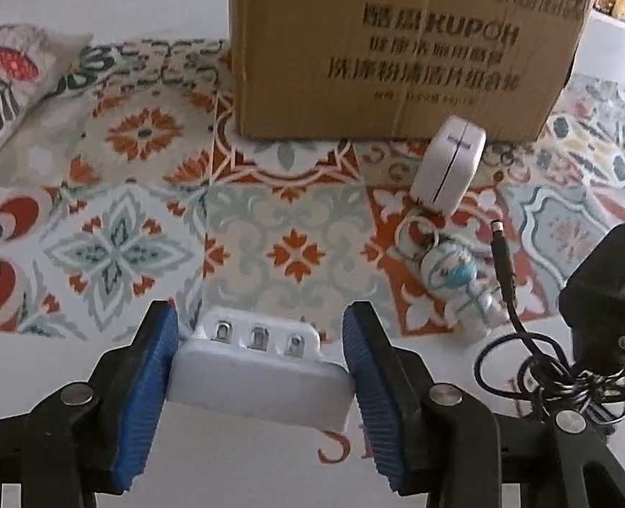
Depth of the spot at pixel [69, 230] from the viewer?
1) 42 cm
2) 11 cm
3) 21 cm
3
Guess how far the spot at pixel [210, 225] is from the lens.
1) 64 cm
2) 45 cm
3) 32 cm
4) 23 cm
4
Report the depth value at the spot at pixel [267, 465].
1) 6 cm
2) 10 cm
3) 16 cm
4) 4 cm
3
Judge whether the spot at pixel [133, 105] lies more than 40 cm away from the camera.
1) No
2) Yes
1
How far is the spot at pixel [445, 322] from me, looking through this camera?
1) 10 cm
2) 5 cm
3) 21 cm
4) 2 cm
3
The spot at pixel [530, 73]: less than 10 cm from camera?
1) Yes
2) No
2
